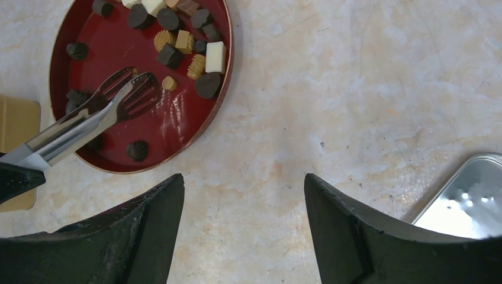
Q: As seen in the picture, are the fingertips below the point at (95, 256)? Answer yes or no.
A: no
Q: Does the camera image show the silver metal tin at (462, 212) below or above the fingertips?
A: below
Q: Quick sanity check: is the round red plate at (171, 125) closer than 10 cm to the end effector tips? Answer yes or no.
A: no
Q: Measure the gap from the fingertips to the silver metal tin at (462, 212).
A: 21.4 cm
